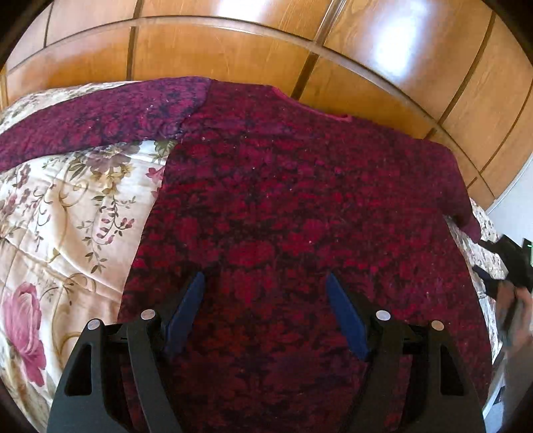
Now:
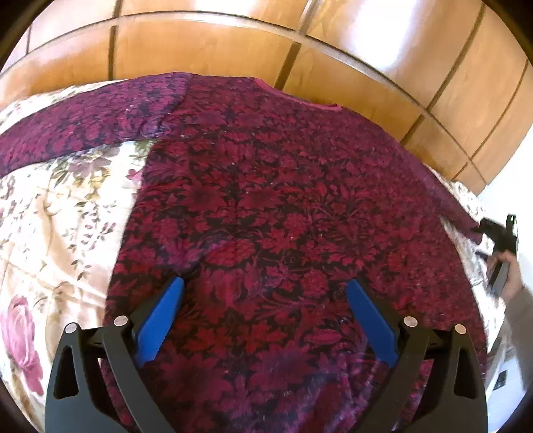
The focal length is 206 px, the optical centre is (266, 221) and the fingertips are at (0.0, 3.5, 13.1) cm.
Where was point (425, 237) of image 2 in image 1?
[434, 248]
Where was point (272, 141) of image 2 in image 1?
[290, 149]
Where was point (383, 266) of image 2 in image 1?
[395, 274]
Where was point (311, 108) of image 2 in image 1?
[327, 119]
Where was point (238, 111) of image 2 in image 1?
[257, 117]
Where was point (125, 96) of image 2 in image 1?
[145, 96]
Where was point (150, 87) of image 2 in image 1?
[170, 89]
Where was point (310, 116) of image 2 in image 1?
[326, 127]
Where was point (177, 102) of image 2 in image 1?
[197, 106]
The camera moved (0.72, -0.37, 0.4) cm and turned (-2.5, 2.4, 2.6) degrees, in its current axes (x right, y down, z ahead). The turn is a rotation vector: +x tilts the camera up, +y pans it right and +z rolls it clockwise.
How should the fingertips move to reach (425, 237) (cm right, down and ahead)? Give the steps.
Same point in image 1: (434, 248)
Lens distortion: too large to triangulate
Depth by eye ~ 19.3 cm
Right of the camera ~ 19.2 cm
Down from the camera ~ 1.9 cm
From the fingertips = (right, down, depth) - fingertips = (19.2, 1.9, 19.3) - (0.0, 3.5, 13.1) = (19.2, -1.6, 6.2) cm
Is that point where the fingertips would close? no
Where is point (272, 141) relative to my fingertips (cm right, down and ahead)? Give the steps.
Same point in image 1: (290, 149)
Lens distortion: small
Without the rotation = (290, 149) rotated by (2.5, -2.4, -2.6) degrees = (278, 138)
Shift in x = 278 - 272 = 6 px, too small to triangulate
Depth by eye ~ 19.2 cm
Right of the camera ~ 0.6 cm
Down from the camera ~ -7.8 cm
From the fingertips = (right, down, depth) - fingertips = (0.6, -7.8, 19.2) - (0.0, 3.5, 13.1) = (0.6, -11.3, 6.1) cm
Is that point where the fingertips would close? no
